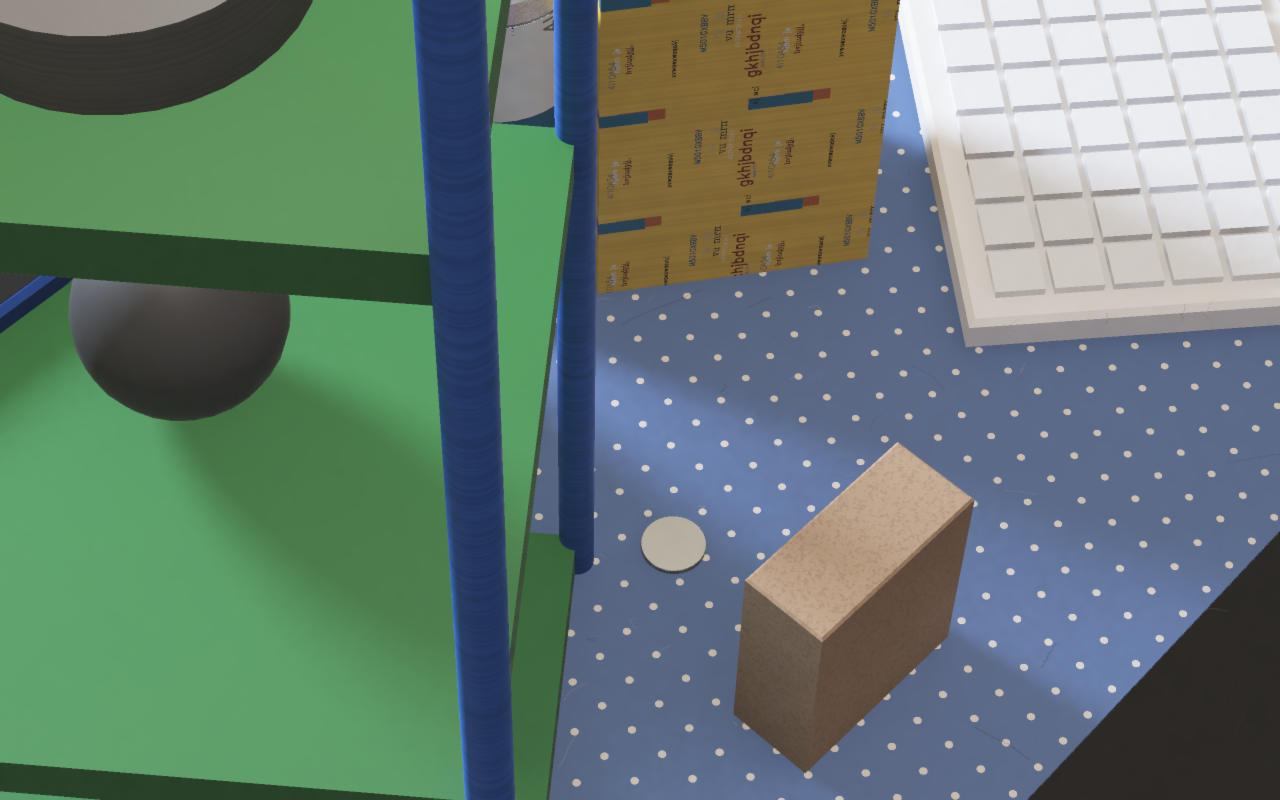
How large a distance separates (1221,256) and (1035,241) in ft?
0.194

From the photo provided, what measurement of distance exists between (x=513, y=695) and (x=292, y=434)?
193 millimetres

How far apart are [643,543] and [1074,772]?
82.2cm

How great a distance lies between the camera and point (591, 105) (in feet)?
2.333

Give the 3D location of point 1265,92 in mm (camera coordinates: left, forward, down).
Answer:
(-207, 976, -102)

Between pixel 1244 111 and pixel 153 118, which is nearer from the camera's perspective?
pixel 153 118

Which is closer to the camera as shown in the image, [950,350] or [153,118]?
[153,118]

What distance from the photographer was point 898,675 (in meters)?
0.854

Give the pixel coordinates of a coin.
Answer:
(673,545)

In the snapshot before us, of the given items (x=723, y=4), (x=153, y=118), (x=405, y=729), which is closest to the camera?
(x=153, y=118)

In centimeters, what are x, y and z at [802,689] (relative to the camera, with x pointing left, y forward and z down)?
(-4.5, 80.9, 7.9)

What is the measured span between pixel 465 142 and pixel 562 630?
0.430m

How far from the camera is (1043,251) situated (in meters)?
0.937

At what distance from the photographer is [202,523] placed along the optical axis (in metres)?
0.655

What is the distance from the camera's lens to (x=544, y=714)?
2.747ft

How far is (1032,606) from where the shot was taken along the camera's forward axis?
0.877m

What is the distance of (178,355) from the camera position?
63.6cm

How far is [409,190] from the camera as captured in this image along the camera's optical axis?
1.556ft
